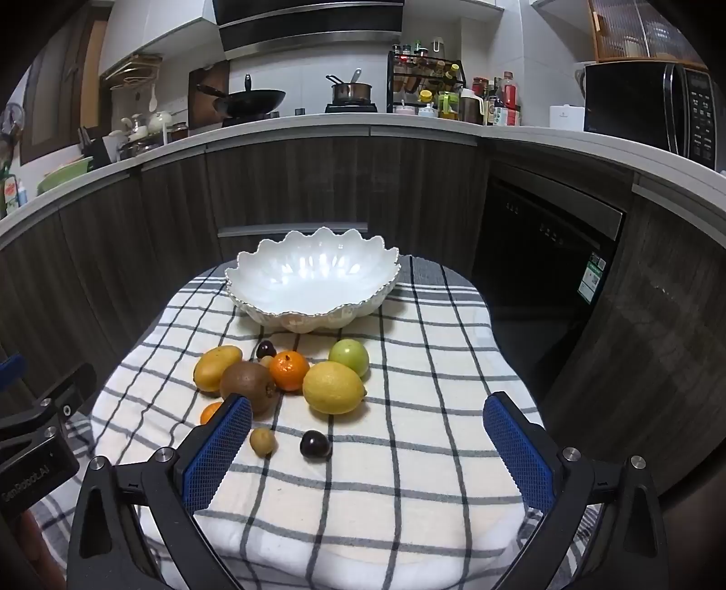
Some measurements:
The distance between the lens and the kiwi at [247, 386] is 0.257 metres.
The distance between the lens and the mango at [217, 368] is 0.287 metres.
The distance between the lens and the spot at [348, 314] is 0.343 metres.
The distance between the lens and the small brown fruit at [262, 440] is 0.229 metres.
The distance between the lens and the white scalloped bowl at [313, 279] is 0.514 metres.
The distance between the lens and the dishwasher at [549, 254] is 0.504 metres.
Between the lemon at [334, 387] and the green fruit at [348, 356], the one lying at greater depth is the green fruit.
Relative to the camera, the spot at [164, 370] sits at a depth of 0.312 metres.
